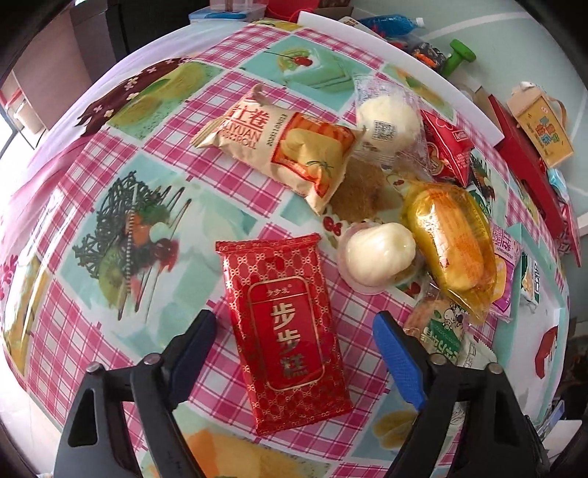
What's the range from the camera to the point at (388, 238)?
10.9 centimetres
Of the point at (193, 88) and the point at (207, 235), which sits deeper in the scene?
the point at (193, 88)
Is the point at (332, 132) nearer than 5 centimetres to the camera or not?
no
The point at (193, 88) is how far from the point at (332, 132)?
14.9 centimetres
